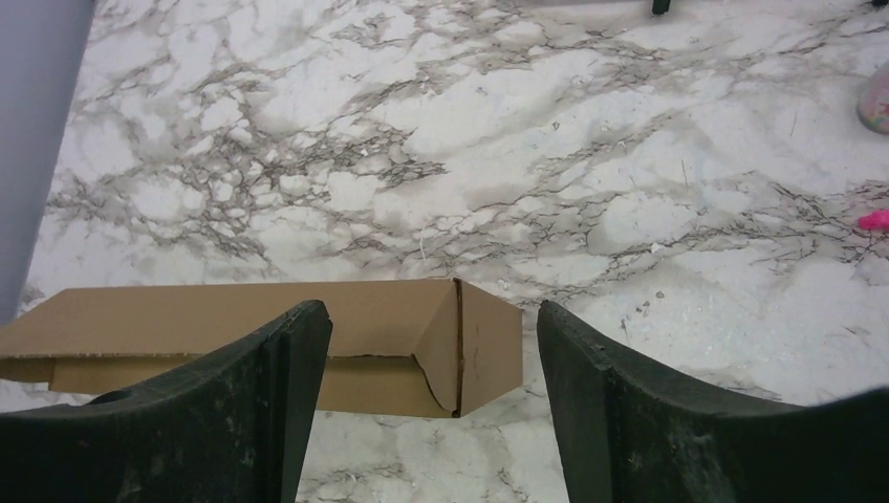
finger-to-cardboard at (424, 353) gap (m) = 0.036
